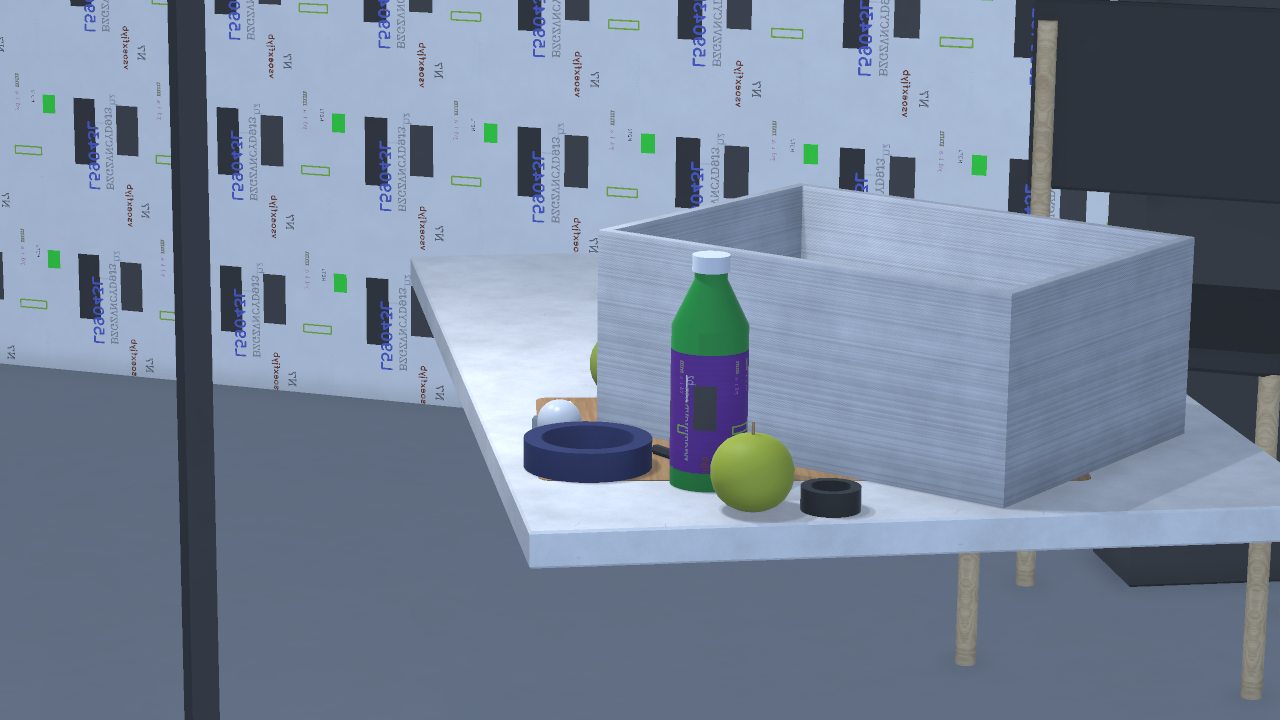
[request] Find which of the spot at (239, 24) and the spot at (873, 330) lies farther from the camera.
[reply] The spot at (239, 24).
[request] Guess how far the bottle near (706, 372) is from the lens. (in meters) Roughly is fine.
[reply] 2.4 m.
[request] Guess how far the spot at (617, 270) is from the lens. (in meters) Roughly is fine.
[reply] 2.6 m.
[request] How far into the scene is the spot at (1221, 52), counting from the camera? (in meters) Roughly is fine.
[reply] 4.2 m.
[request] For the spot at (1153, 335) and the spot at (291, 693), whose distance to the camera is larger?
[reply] The spot at (291, 693).
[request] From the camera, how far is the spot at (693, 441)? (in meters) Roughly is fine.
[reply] 2.4 m.
